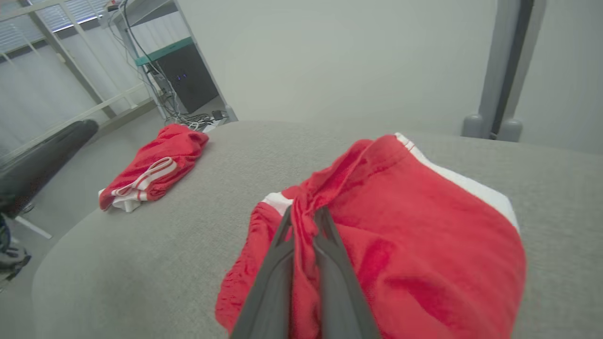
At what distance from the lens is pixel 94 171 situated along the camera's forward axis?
1.816 m

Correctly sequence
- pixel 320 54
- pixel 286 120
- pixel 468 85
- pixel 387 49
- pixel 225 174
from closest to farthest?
1. pixel 225 174
2. pixel 468 85
3. pixel 387 49
4. pixel 320 54
5. pixel 286 120

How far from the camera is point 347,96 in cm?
69.4

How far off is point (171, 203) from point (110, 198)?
11.5 cm

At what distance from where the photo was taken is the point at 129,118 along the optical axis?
7.131 feet

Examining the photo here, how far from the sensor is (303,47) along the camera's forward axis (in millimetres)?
672

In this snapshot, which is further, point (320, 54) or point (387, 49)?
point (320, 54)

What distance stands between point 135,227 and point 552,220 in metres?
0.457

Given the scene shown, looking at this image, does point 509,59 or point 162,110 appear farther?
point 162,110

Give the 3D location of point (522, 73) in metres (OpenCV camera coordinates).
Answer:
(0.425, -0.219, 0.425)

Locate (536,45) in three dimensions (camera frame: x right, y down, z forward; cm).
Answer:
(41.7, -25.2, 38.6)

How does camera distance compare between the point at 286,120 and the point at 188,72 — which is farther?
the point at 188,72

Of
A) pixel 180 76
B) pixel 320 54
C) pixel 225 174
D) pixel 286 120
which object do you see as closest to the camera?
pixel 225 174

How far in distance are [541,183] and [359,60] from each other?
1.717 feet

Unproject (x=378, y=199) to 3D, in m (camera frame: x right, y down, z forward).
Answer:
(0.048, 0.007, 0.142)

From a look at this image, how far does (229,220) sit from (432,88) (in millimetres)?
555

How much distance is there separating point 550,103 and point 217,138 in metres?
0.672

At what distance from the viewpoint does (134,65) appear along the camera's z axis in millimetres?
2199

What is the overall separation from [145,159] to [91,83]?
2397 mm

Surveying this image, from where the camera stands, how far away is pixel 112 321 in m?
0.223

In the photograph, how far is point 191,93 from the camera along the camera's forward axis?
1.916 metres

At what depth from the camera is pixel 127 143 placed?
209.1 centimetres

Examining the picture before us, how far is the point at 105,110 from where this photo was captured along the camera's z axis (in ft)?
6.866
